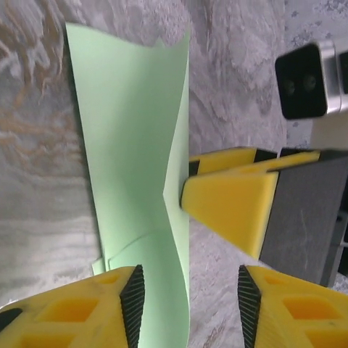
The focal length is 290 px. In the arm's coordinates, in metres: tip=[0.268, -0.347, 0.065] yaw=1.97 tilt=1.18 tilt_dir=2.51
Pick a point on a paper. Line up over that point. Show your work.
Paper: pixel (132, 145)
Where the gripper would land: (79, 263)
Gap right in the image ≈ 0.029 m
Gap up in the image ≈ 0.052 m
Image right, in the arm's axes = (cos(yaw), sin(yaw)) = (cos(1.97), sin(1.97)) = (-0.389, 0.921)
Image up, in the arm's axes = (-sin(yaw), cos(yaw)) = (-0.921, -0.389)
Move = gap right · image right + gap up · image up = 0.029 · (-0.389, 0.921) + 0.052 · (-0.921, -0.389) = (-0.059, 0.006) m
Target = tip + move = (0.268, -0.347) + (-0.059, 0.006) = (0.209, -0.341) m
Length of the move = √((-0.059)² + 0.006²) = 0.059 m
Lined up to begin with (within 0.02 m)? 0.059 ≥ 0.02, so no
